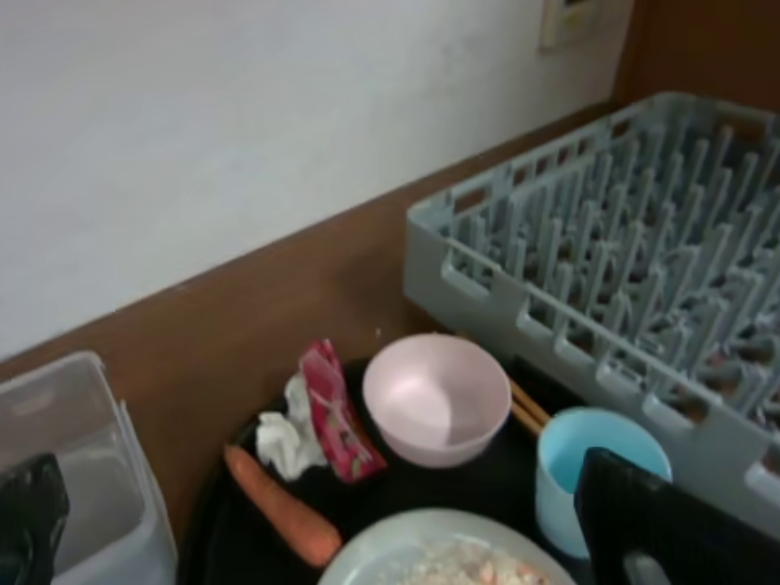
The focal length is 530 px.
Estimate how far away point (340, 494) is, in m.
0.429
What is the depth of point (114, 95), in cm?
52.2
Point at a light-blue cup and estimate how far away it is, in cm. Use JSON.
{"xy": [580, 429], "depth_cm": 36.5}
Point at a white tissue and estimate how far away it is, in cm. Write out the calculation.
Position in the image: (285, 436)
Edges: (256, 437), (311, 422)
Span in pixels = sqrt((311 - 256)^2 + (437 - 422)^2) = 57 px
True span: about 5.0 cm
Distance = focal length * true span / span in pixels = 530 * 5.0 / 57 = 46.5 cm
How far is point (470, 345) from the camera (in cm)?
47.0
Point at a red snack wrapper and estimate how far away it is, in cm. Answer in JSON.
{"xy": [353, 457], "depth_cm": 42.9}
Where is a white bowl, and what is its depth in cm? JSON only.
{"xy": [437, 387], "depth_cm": 49.0}
